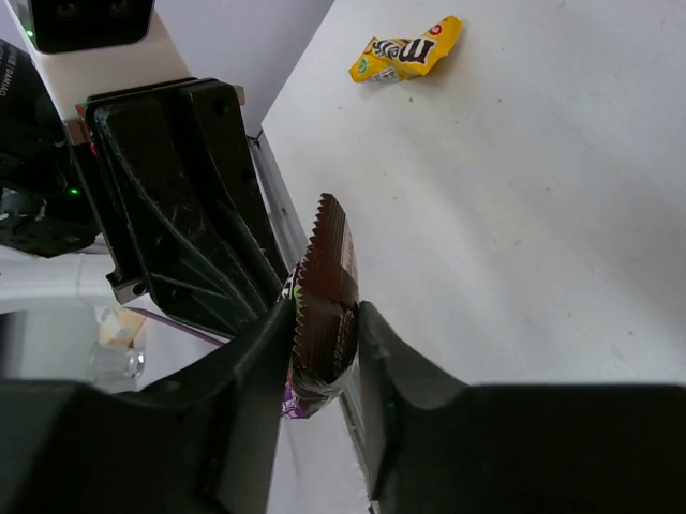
Q1. how far away is the yellow candy packet @ (405, 56) from the camera in this shot
A1. 395 mm

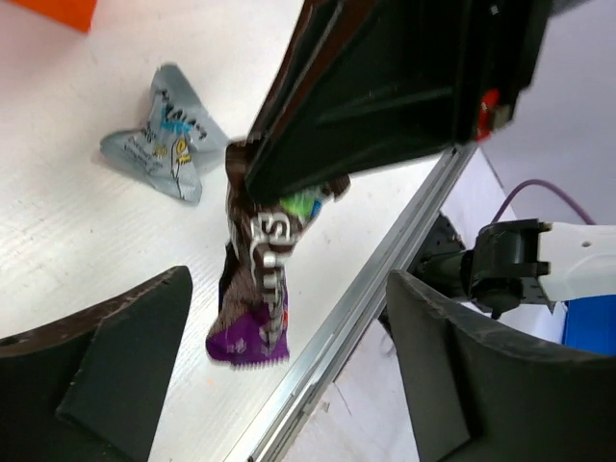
Q2. how far away is the packet @ (252, 289) from the camera in this shot
A2. 149 mm

